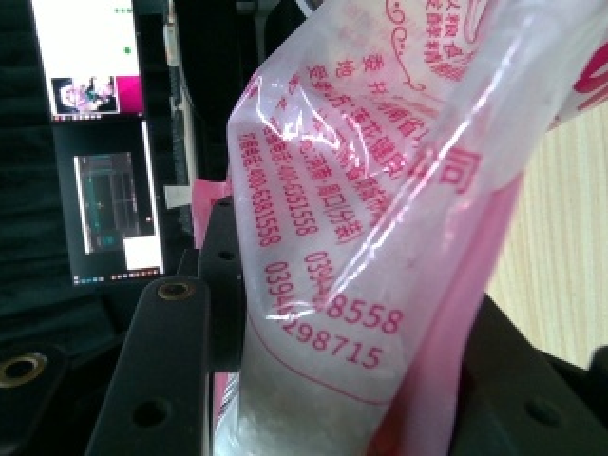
- which is deeper the spot at pixel <14, 384> or the lit monitor seen at <95, 57>
= lit monitor seen at <95, 57>
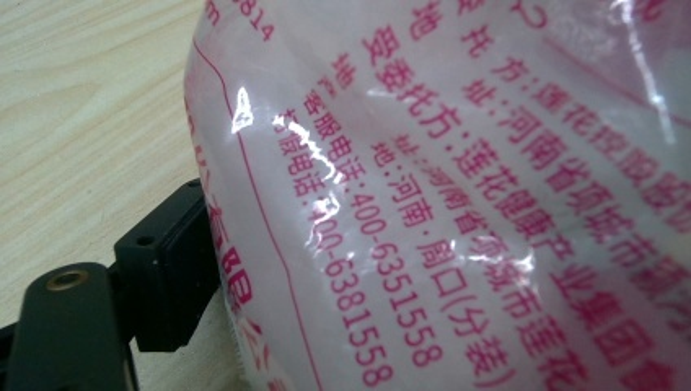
- which is deeper the spot at pixel <154, 176> or the spot at pixel <196, 210>
= spot at pixel <154, 176>
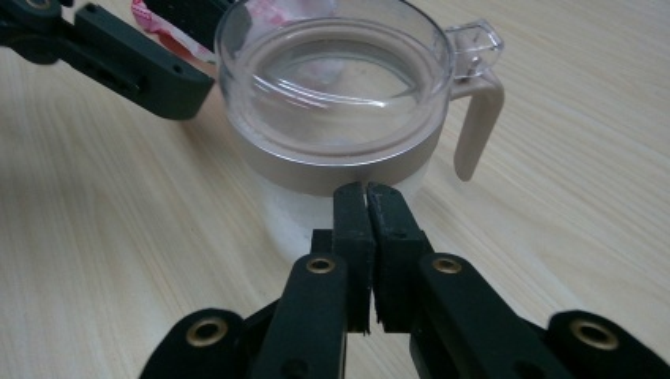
- which is deeper the spot at pixel <155, 330> or the jug seen at <331, 101>
= spot at pixel <155, 330>
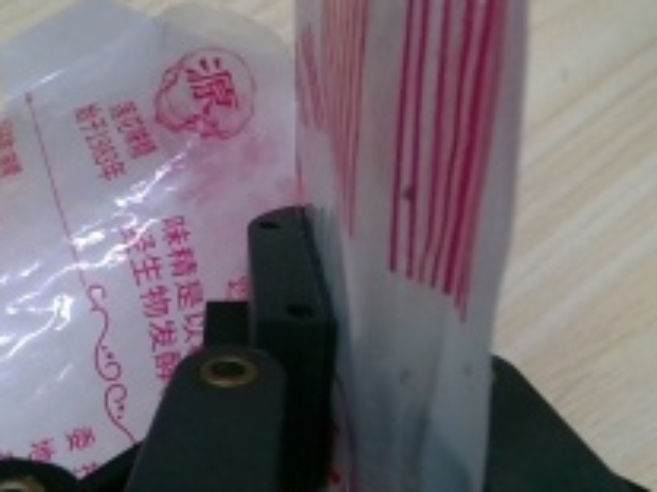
- which is deeper the spot at pixel <46, 388> or the spot at pixel <182, 484>
= spot at pixel <46, 388>
